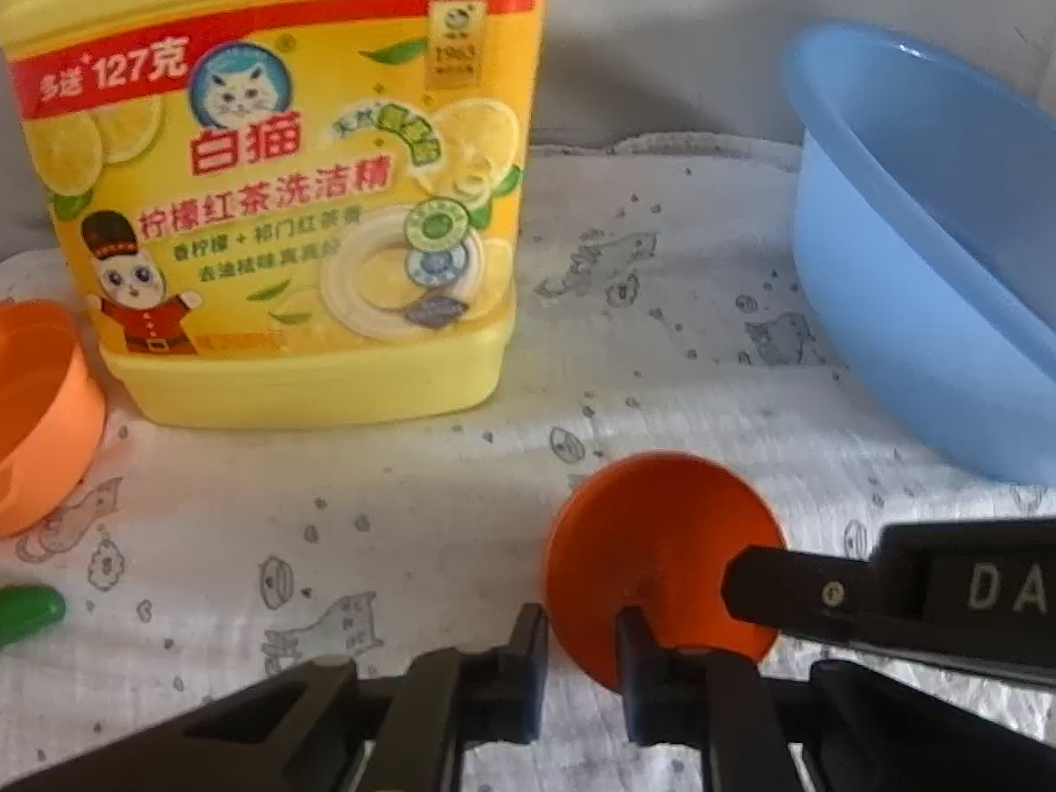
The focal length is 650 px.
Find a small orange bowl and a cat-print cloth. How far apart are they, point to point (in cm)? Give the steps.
Small orange bowl: at (651, 531), depth: about 16.7 cm
Cat-print cloth: at (209, 559), depth: about 17.9 cm
Offset in the image plane: about 13.5 cm
Depth offset = 17.9 - 16.7 = 1.2 cm
Distance = sqrt(offset in the image plane^2 + depth offset^2) = sqrt(13.5^2 + 1.2^2) = 13.6 cm
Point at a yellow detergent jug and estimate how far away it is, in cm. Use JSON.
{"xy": [272, 108], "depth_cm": 12.2}
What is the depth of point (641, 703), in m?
0.099
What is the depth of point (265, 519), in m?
0.190
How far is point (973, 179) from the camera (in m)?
0.317
